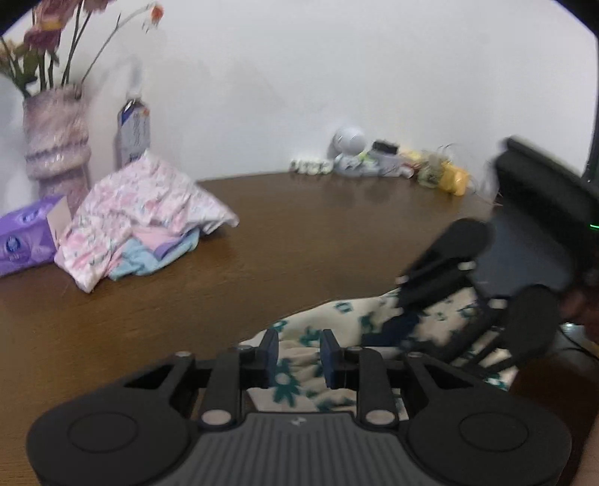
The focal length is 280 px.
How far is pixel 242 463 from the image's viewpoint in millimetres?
42

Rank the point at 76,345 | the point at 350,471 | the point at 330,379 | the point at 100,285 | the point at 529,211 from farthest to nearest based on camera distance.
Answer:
the point at 100,285
the point at 76,345
the point at 529,211
the point at 330,379
the point at 350,471

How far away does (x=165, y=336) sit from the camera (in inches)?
8.54

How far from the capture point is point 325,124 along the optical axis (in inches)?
26.33

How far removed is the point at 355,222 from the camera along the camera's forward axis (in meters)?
0.453

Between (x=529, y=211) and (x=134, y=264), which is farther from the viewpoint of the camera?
(x=134, y=264)

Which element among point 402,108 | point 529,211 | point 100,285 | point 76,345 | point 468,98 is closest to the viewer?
point 529,211

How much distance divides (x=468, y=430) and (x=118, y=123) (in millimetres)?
579

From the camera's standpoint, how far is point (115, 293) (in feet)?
0.811

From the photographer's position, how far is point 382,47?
598 mm

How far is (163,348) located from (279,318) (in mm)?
108

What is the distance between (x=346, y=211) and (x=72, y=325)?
1.466ft

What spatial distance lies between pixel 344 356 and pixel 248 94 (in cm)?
61.1

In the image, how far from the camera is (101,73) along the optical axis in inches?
12.82

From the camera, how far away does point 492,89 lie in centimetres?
92.8

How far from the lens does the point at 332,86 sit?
2.004 feet

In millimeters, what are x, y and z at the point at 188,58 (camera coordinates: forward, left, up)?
(410, 225, 429)

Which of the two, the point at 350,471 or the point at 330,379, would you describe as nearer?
the point at 350,471

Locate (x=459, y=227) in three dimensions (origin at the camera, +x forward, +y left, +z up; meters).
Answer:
(0.196, -0.129, 0.034)

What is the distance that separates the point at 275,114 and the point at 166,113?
25.7 centimetres

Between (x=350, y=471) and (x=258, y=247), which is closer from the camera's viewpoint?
(x=350, y=471)

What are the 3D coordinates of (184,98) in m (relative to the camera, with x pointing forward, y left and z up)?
(0.457, 0.238, 0.353)

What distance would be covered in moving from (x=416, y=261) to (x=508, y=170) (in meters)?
0.102
